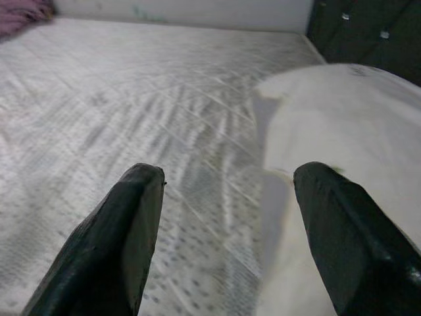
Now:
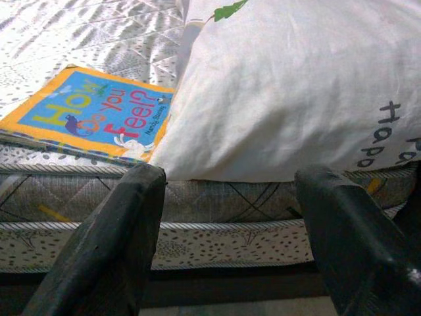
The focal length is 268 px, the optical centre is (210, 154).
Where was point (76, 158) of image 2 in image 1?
out of view
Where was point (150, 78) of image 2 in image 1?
[225, 202]
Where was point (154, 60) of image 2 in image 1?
[227, 177]
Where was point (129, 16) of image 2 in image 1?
[202, 118]
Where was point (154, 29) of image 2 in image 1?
[225, 134]
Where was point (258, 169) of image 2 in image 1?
out of view
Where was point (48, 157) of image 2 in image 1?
out of view
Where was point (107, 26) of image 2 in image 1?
[182, 133]
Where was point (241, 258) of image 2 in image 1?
out of view
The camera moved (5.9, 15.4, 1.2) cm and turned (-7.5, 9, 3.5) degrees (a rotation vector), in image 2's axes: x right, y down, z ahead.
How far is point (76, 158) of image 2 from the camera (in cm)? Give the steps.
Same point in image 1: out of view, so can't triangulate
Depth ≈ 30.8 cm
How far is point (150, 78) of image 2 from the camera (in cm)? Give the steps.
Same point in image 1: (225, 202)
Lens distortion: small
Corrected for the turn = (225, 202) rotated by (7.5, -9, -3.5) degrees = (185, 167)
Parallax in y = 167 - 78 = 89 px
Pixels from centre = 167 - 154 = 13 px
Depth = (focal length * move down - pixels from centre * move ahead) / parallax = (268 * 15.4 - 13 * 1.2) / 89 = (4127.2 - 15.6) / 89 = 4111.6 / 89 = 46.2 cm
